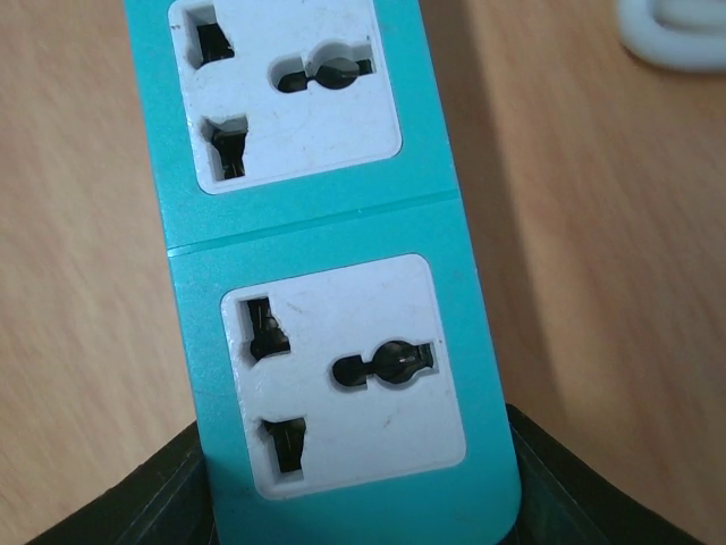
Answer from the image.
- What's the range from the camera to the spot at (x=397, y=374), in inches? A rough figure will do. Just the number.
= 3
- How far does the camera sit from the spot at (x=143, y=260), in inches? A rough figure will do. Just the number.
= 4
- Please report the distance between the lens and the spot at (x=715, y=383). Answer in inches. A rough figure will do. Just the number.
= 4
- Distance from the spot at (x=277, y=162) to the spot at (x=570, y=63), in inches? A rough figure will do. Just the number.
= 3
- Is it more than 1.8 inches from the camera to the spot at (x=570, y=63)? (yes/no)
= yes
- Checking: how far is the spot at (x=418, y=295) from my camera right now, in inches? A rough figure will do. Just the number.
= 3
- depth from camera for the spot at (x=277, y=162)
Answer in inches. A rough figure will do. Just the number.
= 3
